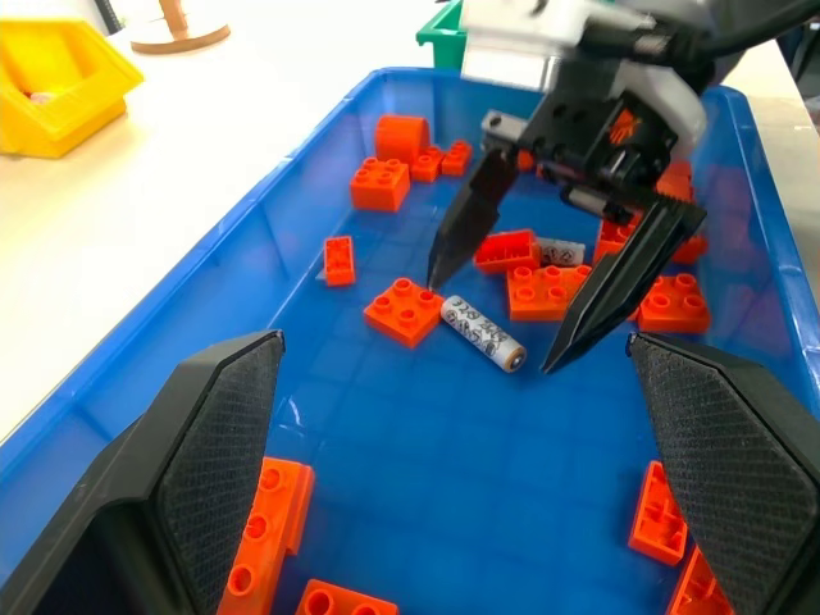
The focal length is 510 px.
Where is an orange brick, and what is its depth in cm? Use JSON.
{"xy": [379, 185], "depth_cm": 31.5}
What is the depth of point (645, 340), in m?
0.099
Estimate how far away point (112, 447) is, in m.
0.064
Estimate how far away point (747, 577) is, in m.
0.067
